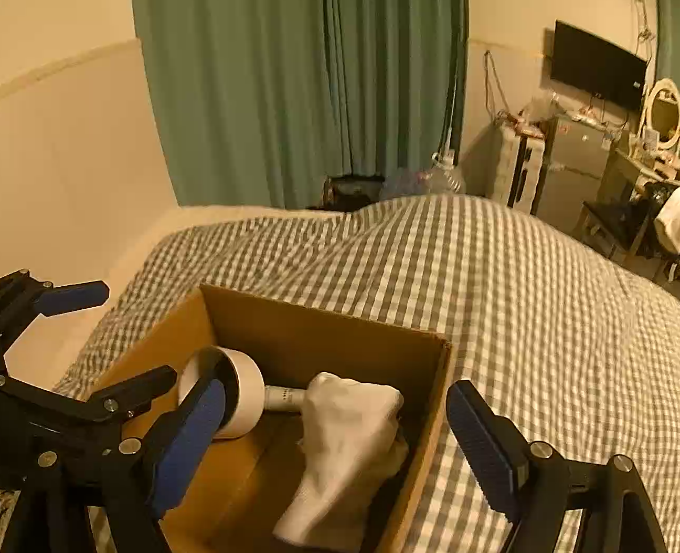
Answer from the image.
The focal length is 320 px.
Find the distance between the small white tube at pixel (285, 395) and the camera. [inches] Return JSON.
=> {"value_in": 9.8}
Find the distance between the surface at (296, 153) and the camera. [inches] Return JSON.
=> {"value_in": 67.9}
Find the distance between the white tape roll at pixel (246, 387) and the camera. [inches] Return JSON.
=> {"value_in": 8.6}
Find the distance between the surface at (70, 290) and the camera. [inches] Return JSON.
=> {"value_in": 6.0}
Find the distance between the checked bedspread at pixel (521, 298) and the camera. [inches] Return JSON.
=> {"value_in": 14.0}
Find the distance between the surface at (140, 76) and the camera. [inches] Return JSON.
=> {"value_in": 24.7}
